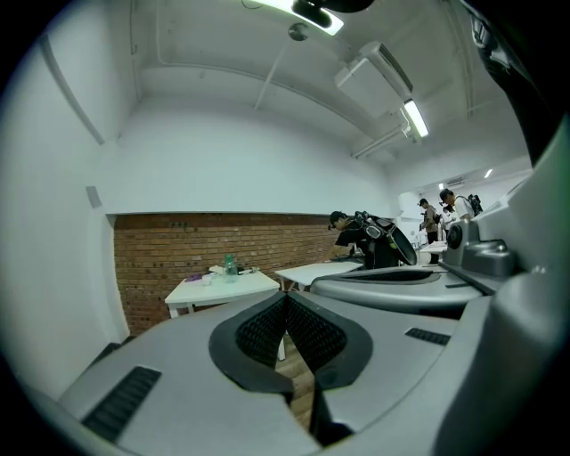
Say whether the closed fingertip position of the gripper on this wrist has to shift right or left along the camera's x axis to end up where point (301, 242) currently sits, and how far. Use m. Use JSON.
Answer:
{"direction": "right", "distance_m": 0.240}

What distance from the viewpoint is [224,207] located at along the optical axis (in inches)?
49.81

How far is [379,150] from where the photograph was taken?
256.1 cm

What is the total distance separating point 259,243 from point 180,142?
143.6 cm

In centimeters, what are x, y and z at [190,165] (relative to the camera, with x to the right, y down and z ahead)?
(-94.0, -62.2, 114.1)

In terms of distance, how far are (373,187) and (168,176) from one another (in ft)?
12.095

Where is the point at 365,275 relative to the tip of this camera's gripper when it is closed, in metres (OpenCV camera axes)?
(0.061, -0.012, -0.011)

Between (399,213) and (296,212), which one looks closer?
(296,212)

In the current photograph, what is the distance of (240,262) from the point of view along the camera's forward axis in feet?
4.536

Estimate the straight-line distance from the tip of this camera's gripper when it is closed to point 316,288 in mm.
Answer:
21

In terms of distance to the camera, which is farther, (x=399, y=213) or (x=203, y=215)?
(x=399, y=213)

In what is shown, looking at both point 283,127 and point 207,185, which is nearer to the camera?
point 207,185

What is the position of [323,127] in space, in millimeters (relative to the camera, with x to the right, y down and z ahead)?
(763, -1842, 2127)

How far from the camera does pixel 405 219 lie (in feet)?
10.128

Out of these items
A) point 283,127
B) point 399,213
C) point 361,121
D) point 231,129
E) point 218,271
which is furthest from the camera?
point 399,213

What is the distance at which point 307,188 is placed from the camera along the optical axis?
1783 mm

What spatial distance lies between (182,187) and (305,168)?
5.110 feet

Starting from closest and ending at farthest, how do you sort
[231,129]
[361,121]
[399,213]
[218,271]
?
[218,271]
[231,129]
[361,121]
[399,213]

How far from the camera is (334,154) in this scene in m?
2.205

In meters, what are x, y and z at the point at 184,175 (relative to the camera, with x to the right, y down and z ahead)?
(-0.963, -0.497, 1.109)

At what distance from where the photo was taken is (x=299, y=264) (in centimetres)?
170.7

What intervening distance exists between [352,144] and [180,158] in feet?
10.424

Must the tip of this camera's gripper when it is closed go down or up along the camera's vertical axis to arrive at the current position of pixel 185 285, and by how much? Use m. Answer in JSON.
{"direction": "down", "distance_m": 0.433}

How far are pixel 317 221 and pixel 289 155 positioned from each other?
3.357ft

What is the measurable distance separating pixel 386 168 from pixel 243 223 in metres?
4.360

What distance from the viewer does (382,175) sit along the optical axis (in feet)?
10.377

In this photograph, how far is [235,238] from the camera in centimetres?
140.2
